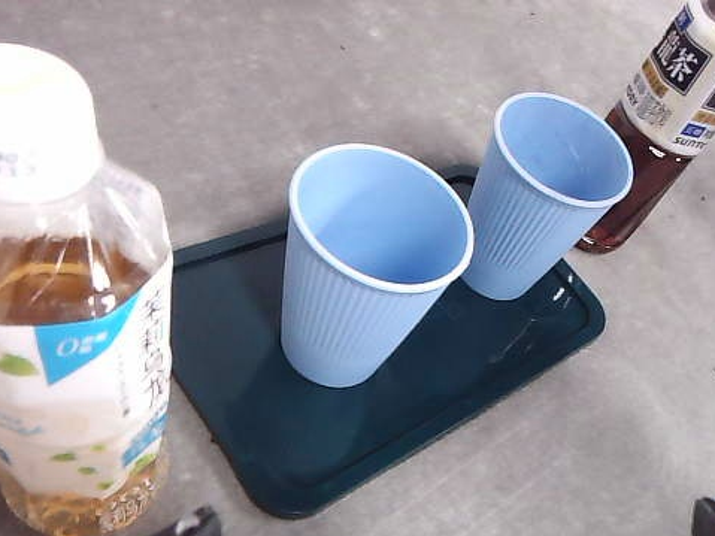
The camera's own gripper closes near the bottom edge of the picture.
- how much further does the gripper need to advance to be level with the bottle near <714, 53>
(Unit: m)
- 0.303 metres
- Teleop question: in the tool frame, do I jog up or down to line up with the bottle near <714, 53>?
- up
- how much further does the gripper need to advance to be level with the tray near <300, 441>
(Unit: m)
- 0.205 metres
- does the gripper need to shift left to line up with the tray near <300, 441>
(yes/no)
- yes
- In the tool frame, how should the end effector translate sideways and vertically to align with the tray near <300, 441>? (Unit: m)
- 0.082 metres left and 0.090 metres down
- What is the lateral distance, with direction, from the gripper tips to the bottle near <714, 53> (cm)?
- 13.8 centimetres right
